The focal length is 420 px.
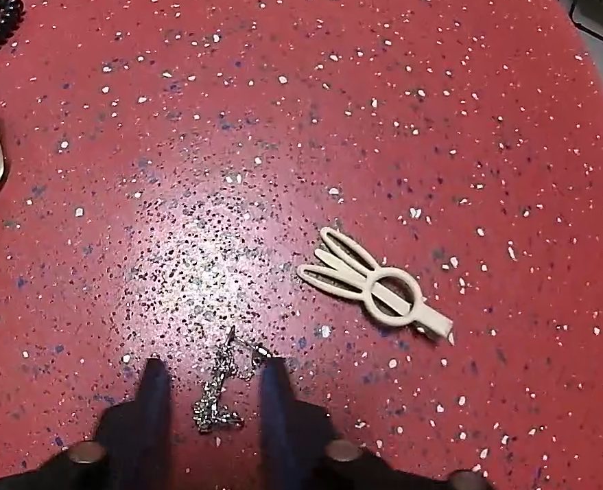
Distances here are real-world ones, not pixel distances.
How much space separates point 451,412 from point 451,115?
0.124m

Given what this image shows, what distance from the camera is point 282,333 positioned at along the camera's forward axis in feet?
0.435

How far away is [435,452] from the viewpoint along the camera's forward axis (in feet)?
0.422

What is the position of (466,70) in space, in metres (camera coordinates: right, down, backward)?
(0.088, -0.088, -0.192)

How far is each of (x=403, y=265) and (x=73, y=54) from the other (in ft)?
0.541

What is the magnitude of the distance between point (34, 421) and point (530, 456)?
182mm

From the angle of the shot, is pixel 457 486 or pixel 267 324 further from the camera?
pixel 267 324

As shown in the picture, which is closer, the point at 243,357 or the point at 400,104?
the point at 243,357

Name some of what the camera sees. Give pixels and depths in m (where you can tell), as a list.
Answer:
- cream hair clip (374, 285): 0.140 m
- small silver chain (214, 405)

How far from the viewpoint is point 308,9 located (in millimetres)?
186

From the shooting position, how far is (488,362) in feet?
0.469

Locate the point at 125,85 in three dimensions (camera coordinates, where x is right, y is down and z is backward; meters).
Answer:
(-0.069, -0.067, -0.154)

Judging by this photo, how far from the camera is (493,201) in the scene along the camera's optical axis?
0.167 metres

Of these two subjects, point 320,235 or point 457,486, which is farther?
point 320,235

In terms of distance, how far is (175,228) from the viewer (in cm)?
13.7

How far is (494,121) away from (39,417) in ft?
0.734

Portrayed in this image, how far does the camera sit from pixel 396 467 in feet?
0.410

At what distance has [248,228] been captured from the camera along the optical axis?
0.466 ft
